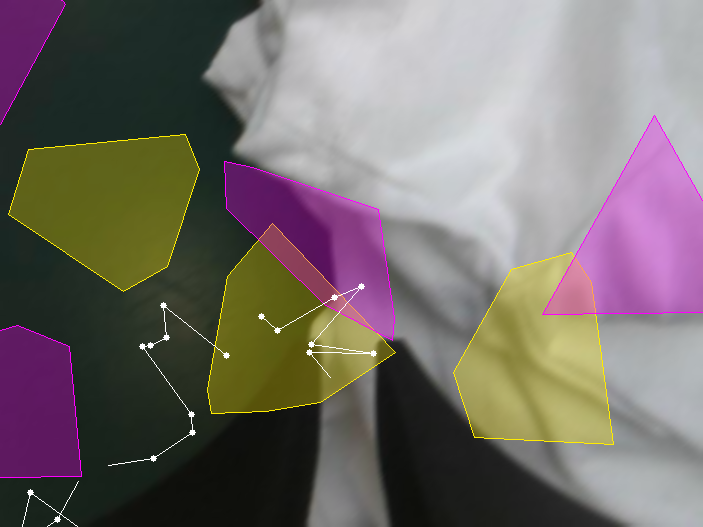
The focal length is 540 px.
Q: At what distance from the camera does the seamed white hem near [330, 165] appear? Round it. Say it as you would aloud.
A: Eleven centimetres.
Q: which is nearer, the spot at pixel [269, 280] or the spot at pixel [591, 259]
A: The spot at pixel [591, 259].
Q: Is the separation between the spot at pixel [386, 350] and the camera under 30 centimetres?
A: Yes.
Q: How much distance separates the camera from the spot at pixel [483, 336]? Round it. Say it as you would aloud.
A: Twelve centimetres.
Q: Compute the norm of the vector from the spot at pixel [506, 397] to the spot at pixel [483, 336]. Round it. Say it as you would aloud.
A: Two centimetres.
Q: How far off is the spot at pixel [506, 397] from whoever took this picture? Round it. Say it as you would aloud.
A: Thirteen centimetres.
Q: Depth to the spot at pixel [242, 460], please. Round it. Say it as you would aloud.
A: Seven centimetres.
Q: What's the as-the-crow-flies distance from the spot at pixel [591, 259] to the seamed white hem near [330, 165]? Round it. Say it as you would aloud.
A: Six centimetres.
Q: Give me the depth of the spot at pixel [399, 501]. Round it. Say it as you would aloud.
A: Nine centimetres.
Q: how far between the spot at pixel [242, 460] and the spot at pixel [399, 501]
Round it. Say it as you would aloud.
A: Three centimetres.
